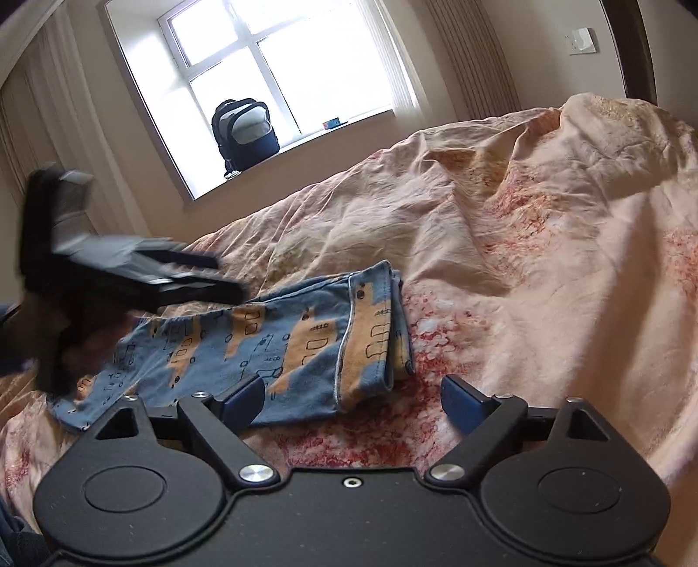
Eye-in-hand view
### What distance separates the surface at (290, 419) from the camera? Tell me briefly.
About 17.7 cm.

### Which is nearer to the camera, would you say: the surface at (340, 238) or the surface at (572, 288)? Tell me briefly.
That's the surface at (572, 288).

### Depth estimate for the surface at (251, 107), please. Tell me briefly.
Approximately 149.7 cm.

### Is the surface at (497, 534) further away from the camera than the surface at (178, 319)? Write 1 for yes and 0 for no.
0

### How much distance separates the camera from the surface at (258, 324)? Tell me briefly.
Close to 29.8 cm.

